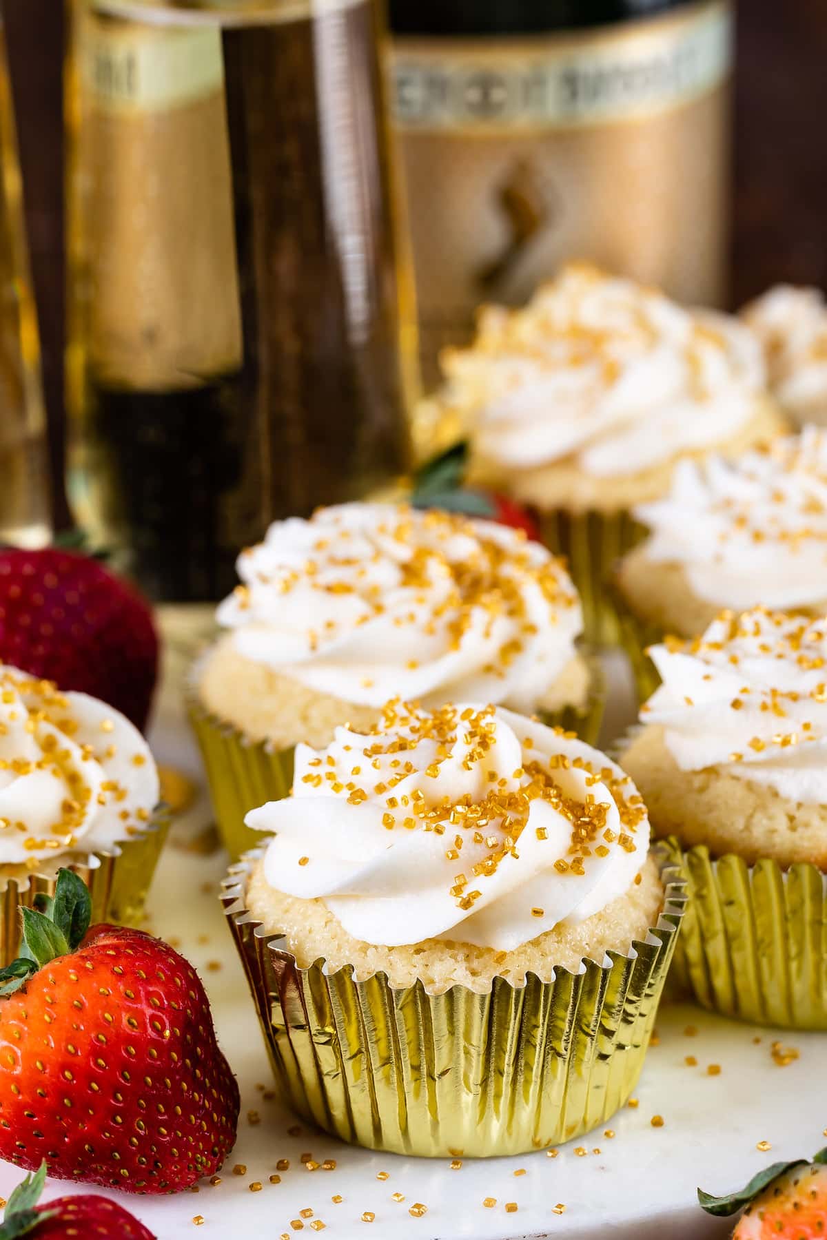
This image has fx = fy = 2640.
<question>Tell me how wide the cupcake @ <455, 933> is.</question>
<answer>around 6.6 cm</answer>
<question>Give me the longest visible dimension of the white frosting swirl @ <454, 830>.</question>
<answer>around 5.9 cm</answer>
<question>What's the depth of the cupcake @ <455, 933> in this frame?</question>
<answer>around 39.1 cm</answer>
